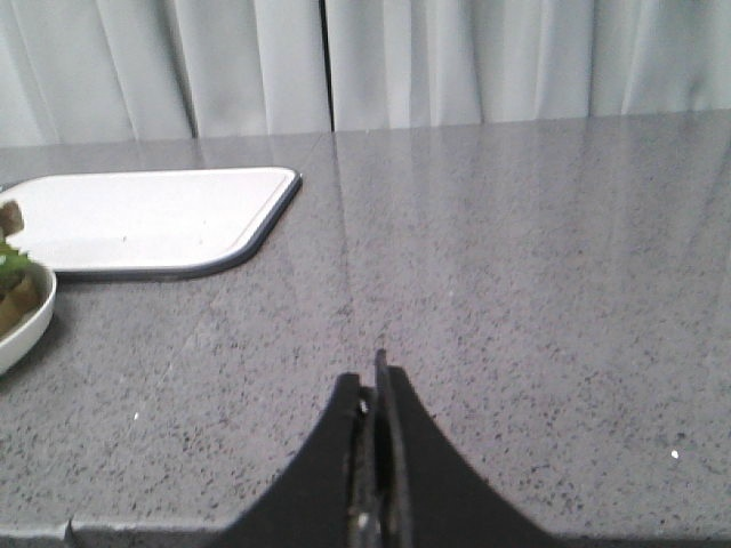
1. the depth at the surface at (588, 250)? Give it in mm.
377
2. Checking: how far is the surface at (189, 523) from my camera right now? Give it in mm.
203
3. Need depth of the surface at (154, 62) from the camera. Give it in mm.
750
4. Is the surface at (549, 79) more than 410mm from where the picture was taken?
Yes
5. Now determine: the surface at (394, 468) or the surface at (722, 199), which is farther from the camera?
surface at (722, 199)
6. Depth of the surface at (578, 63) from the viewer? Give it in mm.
696
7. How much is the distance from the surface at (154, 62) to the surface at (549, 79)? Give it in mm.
511
